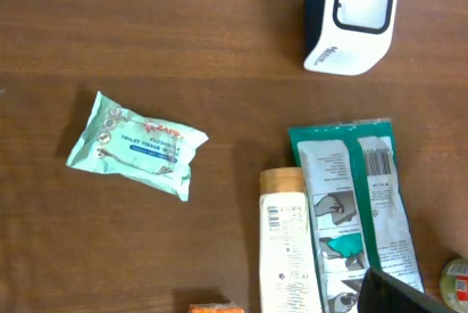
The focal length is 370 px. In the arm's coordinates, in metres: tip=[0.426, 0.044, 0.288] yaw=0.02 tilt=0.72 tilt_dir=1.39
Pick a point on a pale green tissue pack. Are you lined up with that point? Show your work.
Pale green tissue pack: at (136, 146)
Going straight down, the gripper lands at: (128, 262)
Gap right in the picture ~ 0.002 m
Gap up in the picture ~ 0.113 m
Picture right, in the arm's axes = (cos(yaw), sin(yaw)) = (cos(0.02), sin(0.02)) = (1.000, 0.020)
Picture up, in the arm's axes = (-sin(yaw), cos(yaw)) = (-0.020, 1.000)
Move = gap right * picture right + gap up * picture up = 0.002 * (1.000, 0.020) + 0.113 * (-0.020, 1.000) = (0.000, 0.113) m
Target = tip + move = (0.426, 0.044) + (0.000, 0.113) = (0.426, 0.157) m
Distance to move = sqrt(0.000**2 + 0.113**2) = 0.113 m
Lined up (within 0.02 m)? 0.113 >= 0.02, so no
